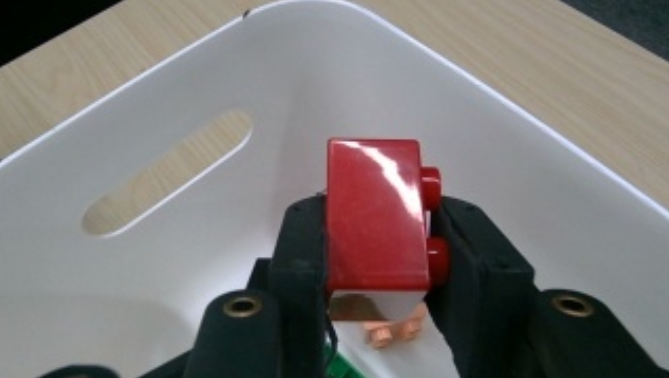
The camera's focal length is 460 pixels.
### How much extra depth does the white bin at [526, 172] have over the red brick at [374, 212]?
2.4 inches farther.

### how much further back is the peach brick at [389, 332] compared to the spot at pixel [634, 214]
4.3 inches, approximately.

### Is distance camera to the spot at pixel [484, 330] smaller than 1 inch?
No.

### Could you estimate how far the spot at pixel [294, 53] is from the camera?
Roughly 7.7 inches.

### How far away does the spot at pixel [572, 237] sit from the point where this was shot?
Depth: 6.2 inches.

### The spot at pixel [212, 22] or the spot at pixel [321, 148]: which one is nearer the camera?
The spot at pixel [321, 148] is closest.

